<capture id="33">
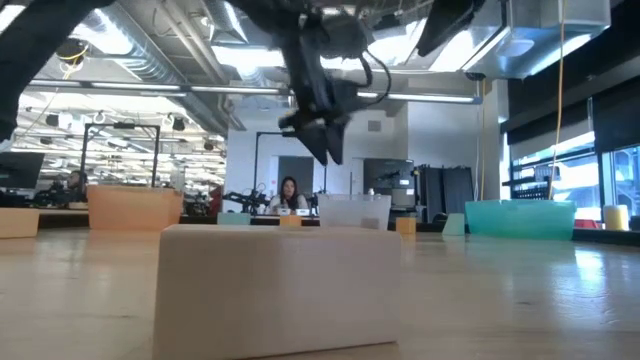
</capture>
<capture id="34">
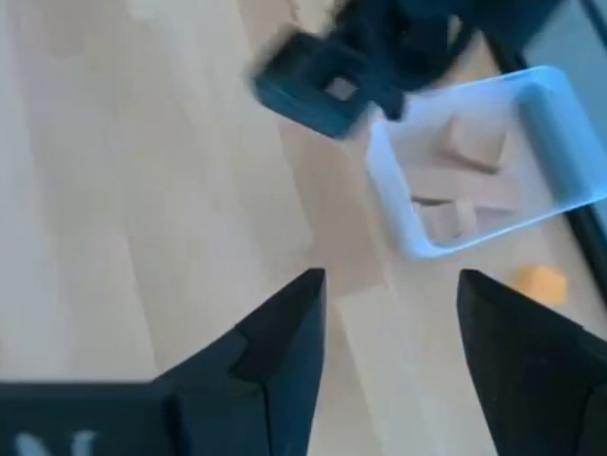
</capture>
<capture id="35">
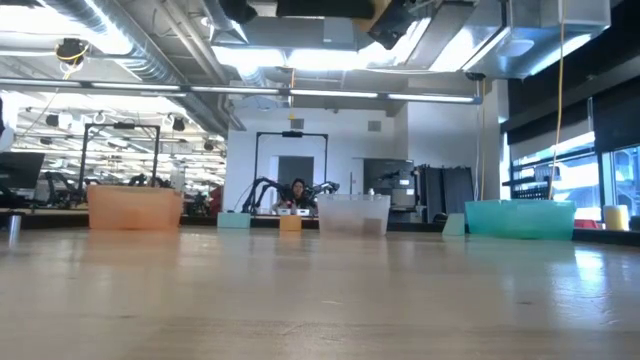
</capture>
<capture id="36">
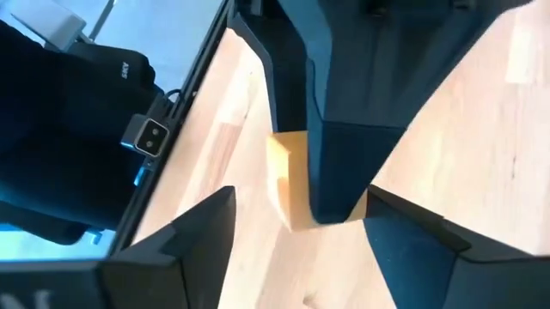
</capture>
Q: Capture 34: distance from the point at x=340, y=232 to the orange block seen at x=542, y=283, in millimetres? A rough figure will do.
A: ~175 millimeters
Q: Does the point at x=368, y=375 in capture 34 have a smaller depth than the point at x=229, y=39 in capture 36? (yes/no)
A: yes
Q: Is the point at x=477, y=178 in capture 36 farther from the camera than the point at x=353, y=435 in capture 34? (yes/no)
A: no
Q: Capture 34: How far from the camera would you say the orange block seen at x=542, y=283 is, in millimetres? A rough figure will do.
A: ~370 millimeters
